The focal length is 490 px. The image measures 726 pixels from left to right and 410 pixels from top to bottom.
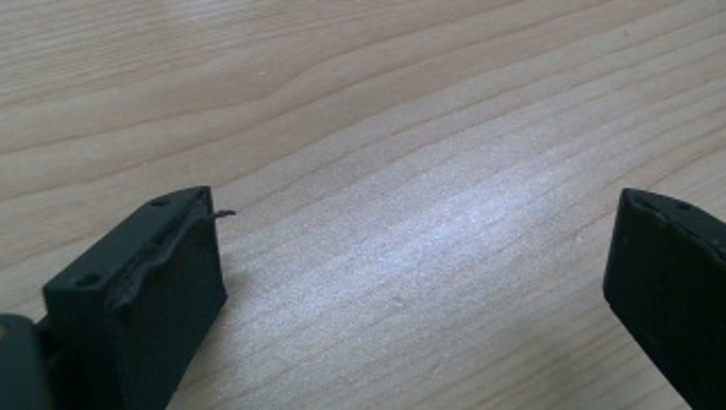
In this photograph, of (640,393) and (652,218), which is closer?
(652,218)

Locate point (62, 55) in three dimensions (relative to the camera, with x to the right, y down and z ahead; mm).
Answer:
(-77, -38, 130)

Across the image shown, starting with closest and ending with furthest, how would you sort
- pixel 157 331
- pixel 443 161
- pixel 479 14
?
pixel 157 331 < pixel 443 161 < pixel 479 14

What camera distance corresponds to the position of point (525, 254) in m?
0.118

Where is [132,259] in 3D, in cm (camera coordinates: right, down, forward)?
(-3.2, 0.8, 7.0)

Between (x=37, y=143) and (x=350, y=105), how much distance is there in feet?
0.247

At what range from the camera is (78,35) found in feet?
0.438

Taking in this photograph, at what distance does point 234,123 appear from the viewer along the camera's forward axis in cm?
12.6

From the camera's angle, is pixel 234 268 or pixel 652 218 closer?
pixel 652 218

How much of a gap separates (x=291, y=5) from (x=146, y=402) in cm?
11.8

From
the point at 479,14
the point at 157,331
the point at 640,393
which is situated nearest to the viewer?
the point at 157,331

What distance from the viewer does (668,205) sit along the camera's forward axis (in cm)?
8.4

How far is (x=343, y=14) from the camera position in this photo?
0.149 metres

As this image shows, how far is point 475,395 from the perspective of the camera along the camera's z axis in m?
0.101

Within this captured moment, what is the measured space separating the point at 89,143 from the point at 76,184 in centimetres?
1.1

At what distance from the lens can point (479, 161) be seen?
0.425 feet

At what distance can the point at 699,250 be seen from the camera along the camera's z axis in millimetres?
72

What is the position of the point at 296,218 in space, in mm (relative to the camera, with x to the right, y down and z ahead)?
(-16, 3, 116)

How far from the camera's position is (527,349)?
0.107m

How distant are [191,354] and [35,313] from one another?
38 millimetres

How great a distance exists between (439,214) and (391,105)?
3.4cm

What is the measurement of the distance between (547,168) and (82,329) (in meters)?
0.113

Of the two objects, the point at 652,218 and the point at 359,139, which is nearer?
the point at 652,218
